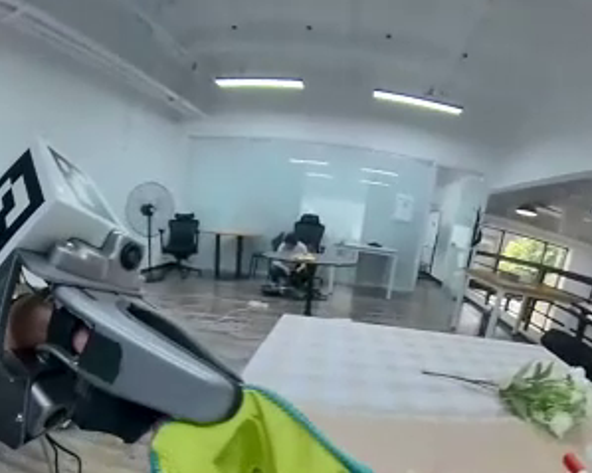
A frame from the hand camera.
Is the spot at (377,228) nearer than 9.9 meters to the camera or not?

yes

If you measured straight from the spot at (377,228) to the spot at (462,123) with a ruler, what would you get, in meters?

2.464 meters

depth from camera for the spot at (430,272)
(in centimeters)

566.4 centimeters

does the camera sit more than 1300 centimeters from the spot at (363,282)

no

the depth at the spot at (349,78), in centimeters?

542.4 centimeters

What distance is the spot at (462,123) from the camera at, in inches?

198.2 inches

